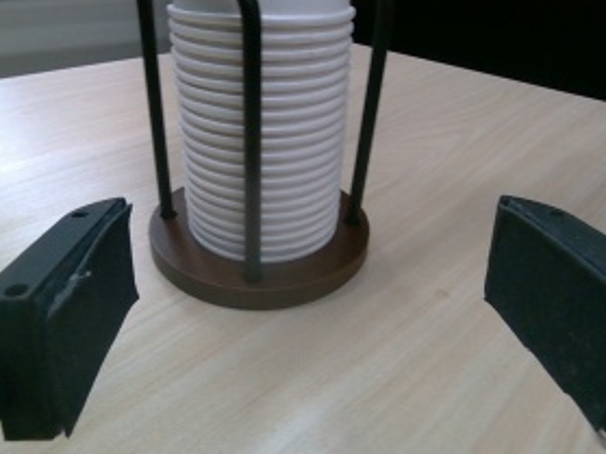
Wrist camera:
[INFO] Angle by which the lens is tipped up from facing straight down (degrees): 57
